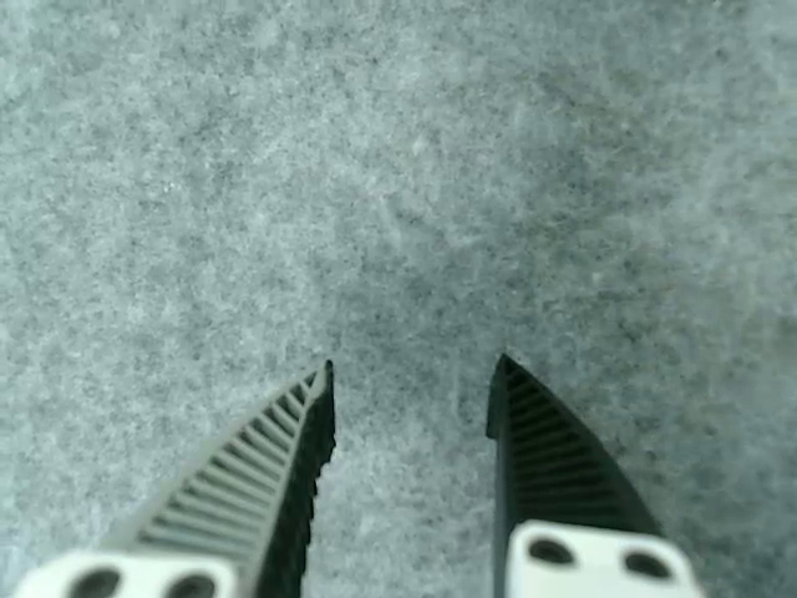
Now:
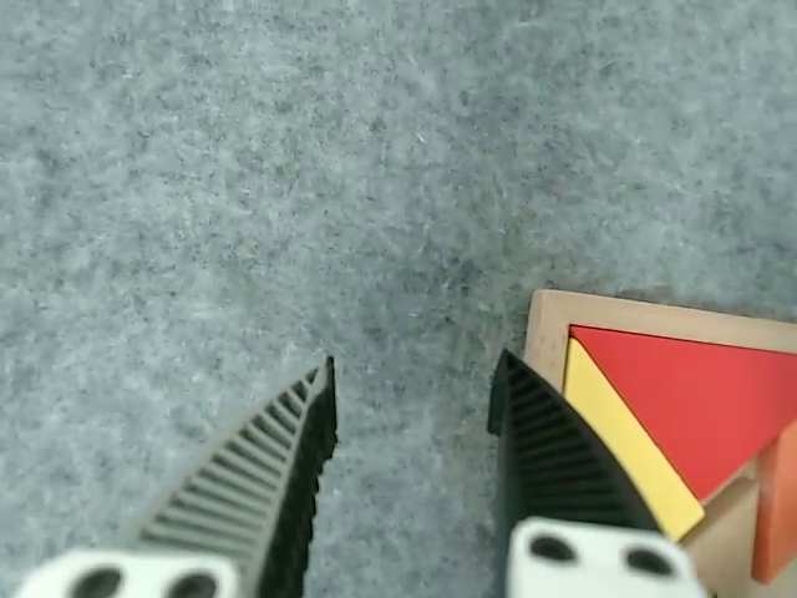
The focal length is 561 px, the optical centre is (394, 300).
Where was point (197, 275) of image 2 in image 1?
[363, 24]
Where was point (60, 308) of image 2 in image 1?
[209, 87]
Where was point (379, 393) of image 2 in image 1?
[612, 144]
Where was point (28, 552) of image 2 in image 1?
[208, 379]
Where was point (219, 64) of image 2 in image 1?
out of view
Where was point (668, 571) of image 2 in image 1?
on the gripper
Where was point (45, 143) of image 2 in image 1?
out of view
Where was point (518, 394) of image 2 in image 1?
on the gripper
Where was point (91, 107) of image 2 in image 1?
out of view
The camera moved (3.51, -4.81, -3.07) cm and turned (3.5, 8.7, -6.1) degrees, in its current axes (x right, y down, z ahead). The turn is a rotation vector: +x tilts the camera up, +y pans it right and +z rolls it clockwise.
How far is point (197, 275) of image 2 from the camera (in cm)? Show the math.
Match in image 1: (363, 24)
Lens distortion: small
Without the rotation = (363, 24) rotated by (-3.5, -8.7, 6.1) degrees = (306, 55)
Disparity in y = 55 - 275 = -220 px
Pixels from centre = 55 - 300 = -245 px
Depth = (focal length * move down - pixels from centre * move ahead) / disparity = (561 * (-4.81) - (-245) * (-3.07)) / (-220) = (-2698.41 - 752.15) / (-220) = -3450.56 / (-220) = 15.7 cm
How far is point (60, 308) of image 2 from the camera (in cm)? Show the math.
Match in image 1: (209, 87)
Lens distortion: small
Without the rotation = (209, 87) rotated by (-3.5, -8.7, 6.1) degrees = (138, 90)
Disparity in y = 90 - 308 = -218 px
Pixels from centre = 90 - 300 = -210 px
Depth = (focal length * move down - pixels from centre * move ahead) / disparity = (561 * (-4.81) - (-210) * (-3.07)) / (-218) = (-2698.41 - 644.7) / (-218) = -3343.11 / (-218) = 15.3 cm
